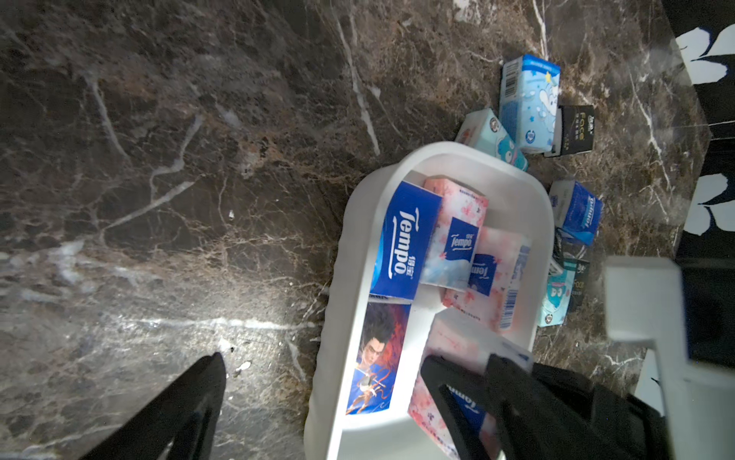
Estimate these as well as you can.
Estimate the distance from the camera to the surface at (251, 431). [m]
0.175

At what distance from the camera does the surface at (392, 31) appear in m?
0.185

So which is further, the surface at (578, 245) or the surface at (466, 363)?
surface at (578, 245)

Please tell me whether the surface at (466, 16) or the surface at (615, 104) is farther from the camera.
surface at (615, 104)

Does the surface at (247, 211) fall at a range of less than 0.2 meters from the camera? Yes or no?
Yes.

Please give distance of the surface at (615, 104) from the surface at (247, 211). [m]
0.475

